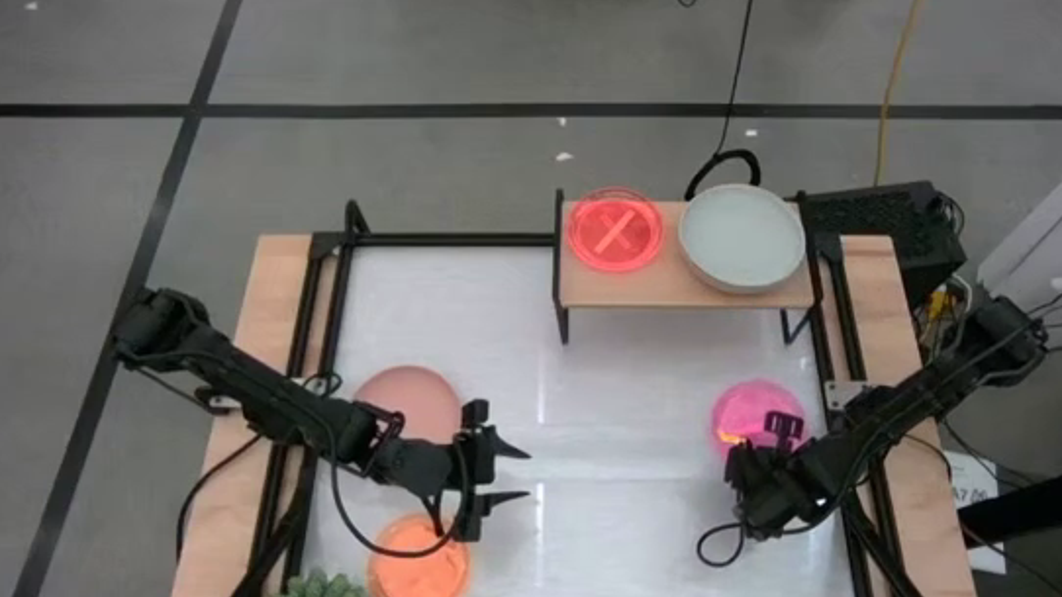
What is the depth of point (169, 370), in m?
0.692
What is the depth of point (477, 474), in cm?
73.9
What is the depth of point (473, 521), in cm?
77.7
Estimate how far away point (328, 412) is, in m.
0.725
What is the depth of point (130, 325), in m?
0.681
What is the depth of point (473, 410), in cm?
82.3
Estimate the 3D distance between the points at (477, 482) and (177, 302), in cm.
40.2
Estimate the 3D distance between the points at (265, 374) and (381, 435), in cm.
14.5
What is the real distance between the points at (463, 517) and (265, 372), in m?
0.291
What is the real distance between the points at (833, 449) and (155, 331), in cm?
78.8
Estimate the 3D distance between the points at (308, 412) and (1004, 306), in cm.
78.8
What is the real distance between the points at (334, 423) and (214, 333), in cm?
16.1
